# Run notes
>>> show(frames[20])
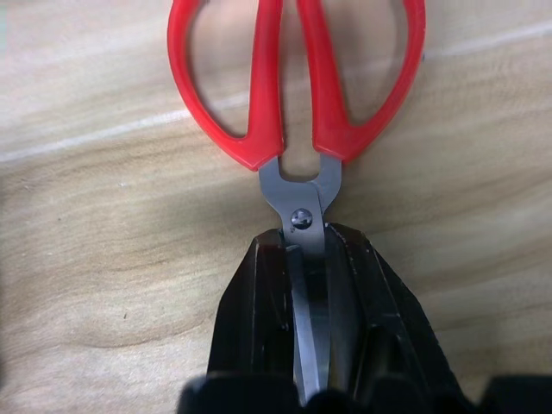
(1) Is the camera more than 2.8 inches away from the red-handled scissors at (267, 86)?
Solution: Yes.
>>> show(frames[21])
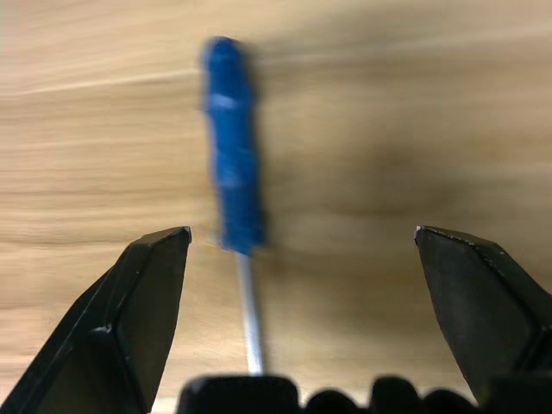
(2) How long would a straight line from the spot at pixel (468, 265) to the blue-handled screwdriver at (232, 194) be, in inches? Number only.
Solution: 3.4
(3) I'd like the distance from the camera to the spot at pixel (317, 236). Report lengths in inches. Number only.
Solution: 5.3
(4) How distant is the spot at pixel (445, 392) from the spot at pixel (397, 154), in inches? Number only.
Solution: 3.9
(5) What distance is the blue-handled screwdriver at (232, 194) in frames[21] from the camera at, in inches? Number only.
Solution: 5.3
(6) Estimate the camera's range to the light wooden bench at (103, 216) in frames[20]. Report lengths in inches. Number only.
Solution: 4.8
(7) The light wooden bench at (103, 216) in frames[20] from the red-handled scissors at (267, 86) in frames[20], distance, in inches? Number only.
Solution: 2.9
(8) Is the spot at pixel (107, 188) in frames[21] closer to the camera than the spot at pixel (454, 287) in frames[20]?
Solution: No.
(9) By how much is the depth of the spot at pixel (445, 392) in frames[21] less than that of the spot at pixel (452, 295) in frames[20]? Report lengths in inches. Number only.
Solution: 1.9
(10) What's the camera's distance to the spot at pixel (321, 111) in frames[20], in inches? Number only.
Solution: 4.3
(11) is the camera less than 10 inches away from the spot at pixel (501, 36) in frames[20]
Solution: Yes.
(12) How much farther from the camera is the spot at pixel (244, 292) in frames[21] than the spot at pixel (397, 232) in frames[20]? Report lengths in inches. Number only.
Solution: 1.1
